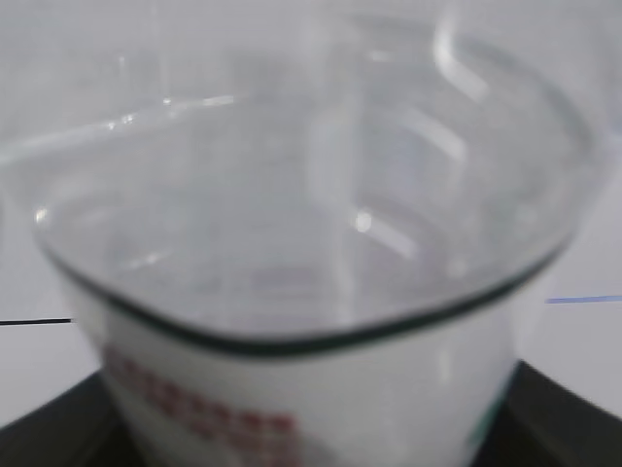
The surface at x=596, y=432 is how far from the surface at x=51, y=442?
My estimate is 73 mm.
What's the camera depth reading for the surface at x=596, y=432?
About 65 mm from the camera.
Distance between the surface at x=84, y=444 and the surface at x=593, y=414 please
About 71 mm apart.
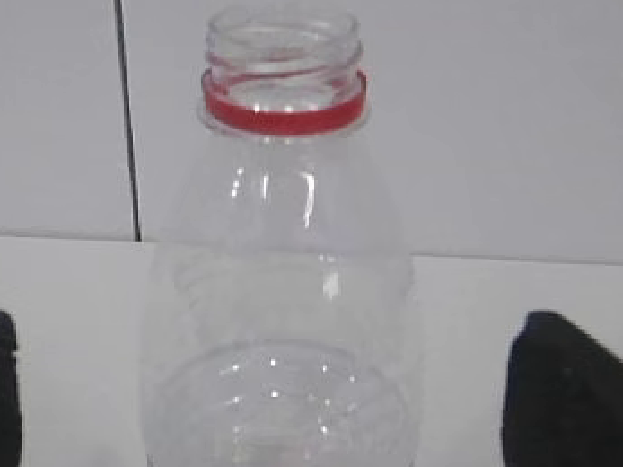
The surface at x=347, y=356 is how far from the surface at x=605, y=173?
My estimate is 328 mm.
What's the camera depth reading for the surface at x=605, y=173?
About 466 mm from the camera.
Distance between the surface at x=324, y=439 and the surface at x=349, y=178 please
About 309 mm apart.
